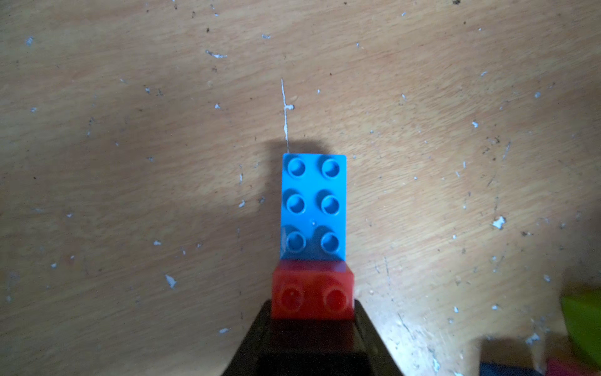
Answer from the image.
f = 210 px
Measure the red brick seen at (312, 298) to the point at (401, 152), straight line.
Estimated: 9.2 cm.
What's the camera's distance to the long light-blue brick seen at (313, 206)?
Approximately 10.0 cm.
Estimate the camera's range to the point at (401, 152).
The point at (401, 152) sits about 12.5 cm away.
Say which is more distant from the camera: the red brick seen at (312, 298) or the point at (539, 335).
The point at (539, 335), I'd say.
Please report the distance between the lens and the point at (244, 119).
Roughly 12.3 cm.
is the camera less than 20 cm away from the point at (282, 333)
yes
